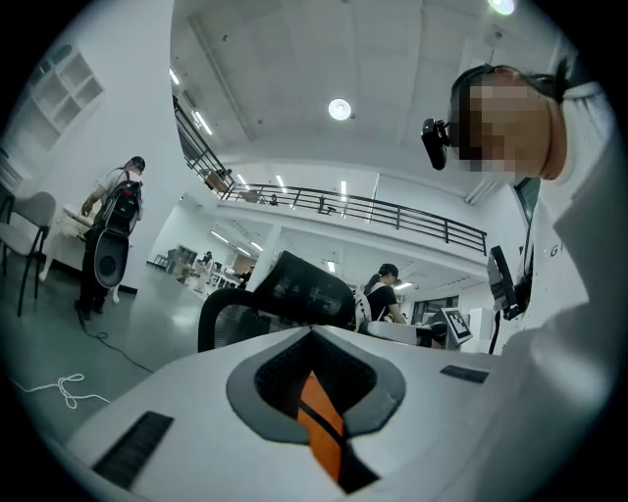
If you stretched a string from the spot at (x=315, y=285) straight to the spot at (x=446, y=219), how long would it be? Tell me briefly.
Roughly 425 cm in a straight line.
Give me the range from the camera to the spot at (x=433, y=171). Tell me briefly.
338 cm or so.
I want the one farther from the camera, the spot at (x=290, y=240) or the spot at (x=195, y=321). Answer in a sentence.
The spot at (x=290, y=240) sits farther back.
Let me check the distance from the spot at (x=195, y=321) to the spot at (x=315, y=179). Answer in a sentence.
I'd say 605 cm.
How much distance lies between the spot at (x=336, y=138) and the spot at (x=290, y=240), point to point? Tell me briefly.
Straight line: 372 cm.
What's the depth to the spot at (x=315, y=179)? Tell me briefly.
583 cm from the camera.
